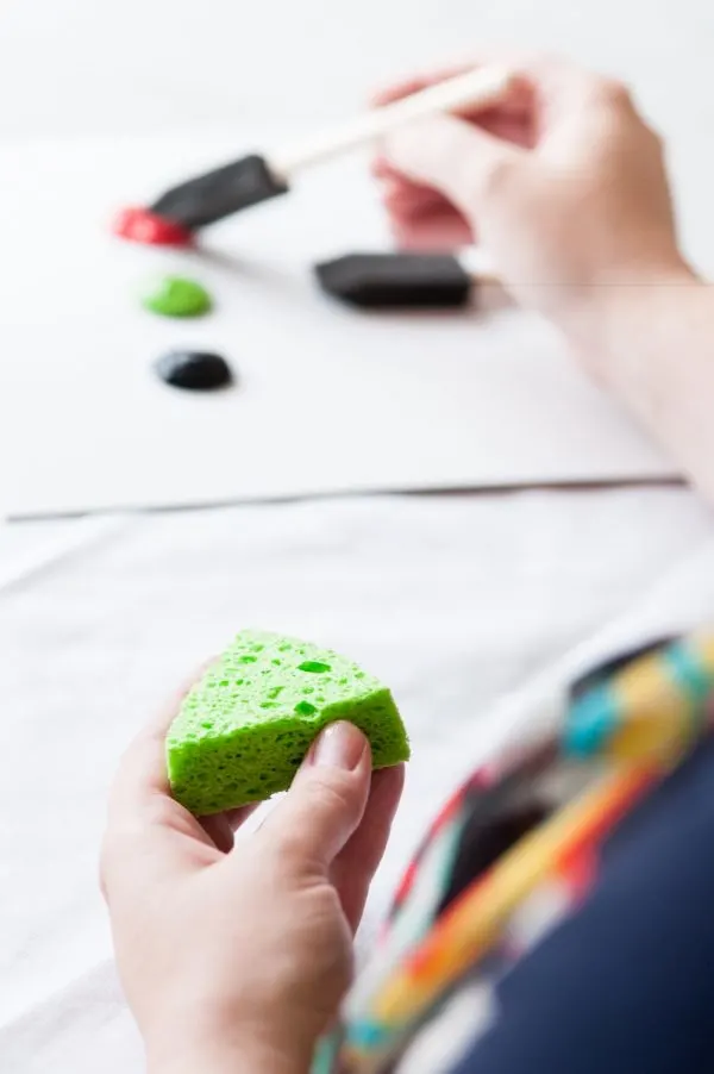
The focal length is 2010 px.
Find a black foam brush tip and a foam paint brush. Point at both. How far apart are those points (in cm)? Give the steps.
Black foam brush tip: pixel (396, 281), depth: about 65.6 cm
Foam paint brush: pixel (298, 156), depth: about 66.9 cm
Offset across the image: about 5.4 cm
Depth offset = 66.9 - 65.6 = 1.3 cm
Straight-line distance = sqrt(offset across the image^2 + depth offset^2) = sqrt(5.4^2 + 1.3^2) = 5.6 cm
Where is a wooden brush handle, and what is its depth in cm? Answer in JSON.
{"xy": [394, 117], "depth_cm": 66.9}
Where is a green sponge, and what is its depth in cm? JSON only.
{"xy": [271, 720], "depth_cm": 45.3}
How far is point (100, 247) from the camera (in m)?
0.660
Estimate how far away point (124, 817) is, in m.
0.446
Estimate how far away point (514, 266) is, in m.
0.643
